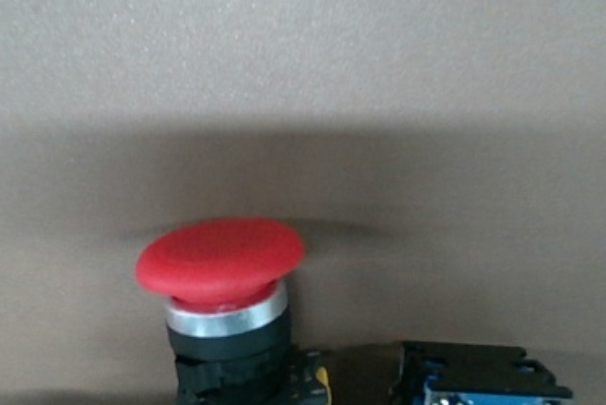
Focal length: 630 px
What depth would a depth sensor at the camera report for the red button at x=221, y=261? 137 millimetres
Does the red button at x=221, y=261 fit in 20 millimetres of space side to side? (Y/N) N
